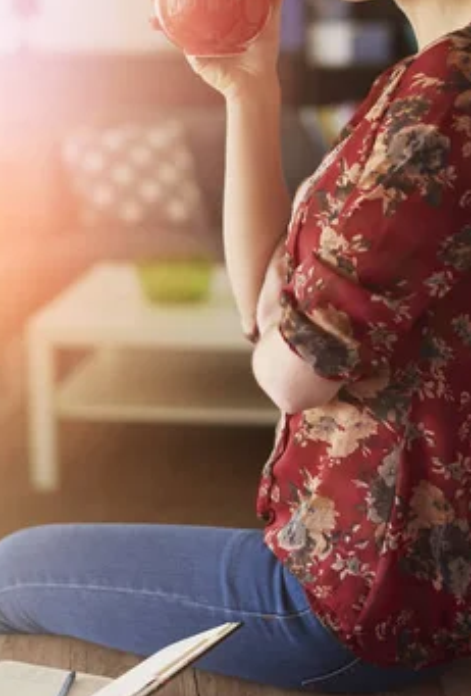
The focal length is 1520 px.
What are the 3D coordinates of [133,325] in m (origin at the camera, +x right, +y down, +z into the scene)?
(-0.23, -0.05, 3.46)

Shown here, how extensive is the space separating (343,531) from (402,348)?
0.17 m

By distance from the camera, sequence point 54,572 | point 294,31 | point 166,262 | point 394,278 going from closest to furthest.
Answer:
point 394,278, point 54,572, point 166,262, point 294,31

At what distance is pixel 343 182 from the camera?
1.19 m

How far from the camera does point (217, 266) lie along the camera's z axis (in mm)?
4059

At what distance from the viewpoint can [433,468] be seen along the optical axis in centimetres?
125

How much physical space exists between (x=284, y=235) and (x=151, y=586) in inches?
13.9

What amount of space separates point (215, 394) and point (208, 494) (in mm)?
264

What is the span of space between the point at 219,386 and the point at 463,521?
7.80ft

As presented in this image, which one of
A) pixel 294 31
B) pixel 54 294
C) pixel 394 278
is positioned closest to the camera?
pixel 394 278

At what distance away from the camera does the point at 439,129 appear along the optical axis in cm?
112

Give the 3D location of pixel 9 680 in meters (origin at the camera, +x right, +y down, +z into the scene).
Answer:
(-0.19, 0.29, 1.33)

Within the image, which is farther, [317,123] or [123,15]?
[123,15]

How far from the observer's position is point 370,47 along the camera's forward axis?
5.90 metres

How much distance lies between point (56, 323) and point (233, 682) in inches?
85.1

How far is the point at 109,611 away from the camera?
140 cm

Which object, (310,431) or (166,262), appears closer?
(310,431)

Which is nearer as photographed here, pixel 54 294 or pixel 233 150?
pixel 233 150

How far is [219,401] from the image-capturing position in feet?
11.6

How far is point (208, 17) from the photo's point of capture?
134 cm

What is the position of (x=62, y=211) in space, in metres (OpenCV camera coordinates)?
(-0.55, -0.43, 4.81)

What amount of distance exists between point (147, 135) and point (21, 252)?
608 mm

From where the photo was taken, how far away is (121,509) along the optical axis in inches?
132
